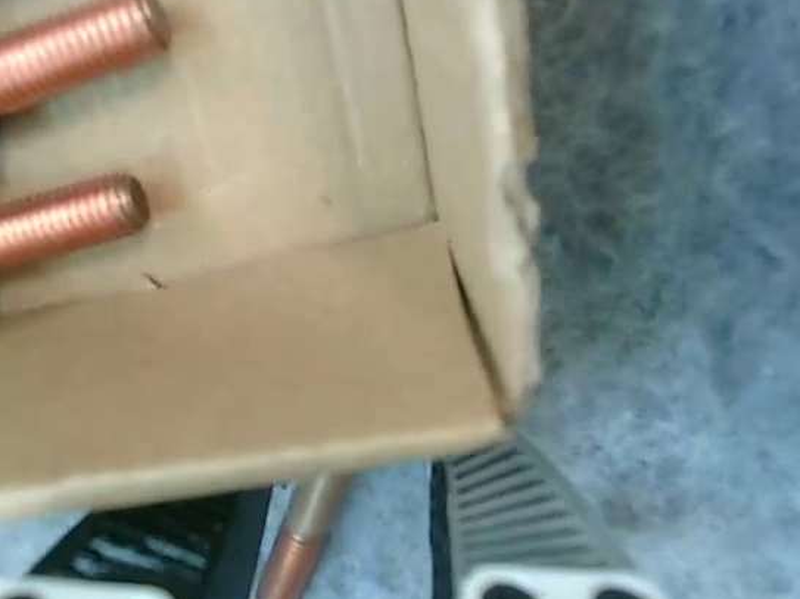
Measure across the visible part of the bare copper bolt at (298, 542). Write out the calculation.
True size ≈ 1.0 cm
Endpoints: (278, 534), (321, 552)
Size in the image = √((321 - 278)² + (552 - 534)²) = 47 px
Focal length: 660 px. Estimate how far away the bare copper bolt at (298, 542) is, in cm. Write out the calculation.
Depth = focal length · true size / size in the image = 660 · 1.0 / 47 = 14.0 cm
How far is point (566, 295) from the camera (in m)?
0.123
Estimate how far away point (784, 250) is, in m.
0.116
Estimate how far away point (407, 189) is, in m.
0.121
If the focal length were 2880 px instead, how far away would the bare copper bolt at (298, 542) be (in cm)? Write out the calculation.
Depth = focal length · true size / size in the image = 2880 · 1.0 / 47 = 61.3 cm
